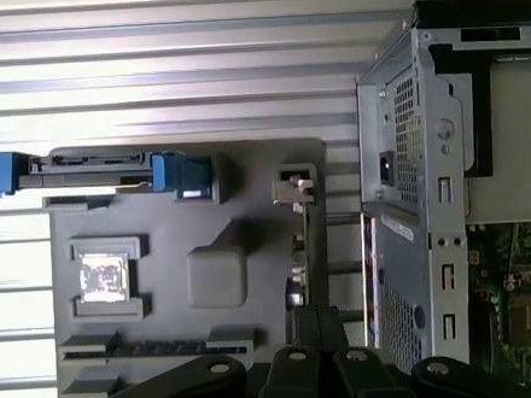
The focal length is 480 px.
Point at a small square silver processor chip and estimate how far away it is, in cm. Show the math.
Position in the image: (104, 271)
Endpoints: (80, 278), (128, 278)
Apparent size = 128 - 80 = 48 px
Physical size ≈ 3.7 cm
Distance from the camera = focal length × physical size / apparent size = 480 × 3.7 / 48 = 37.0 cm
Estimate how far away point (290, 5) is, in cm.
37.6
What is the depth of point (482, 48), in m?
0.211
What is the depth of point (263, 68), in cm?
37.7
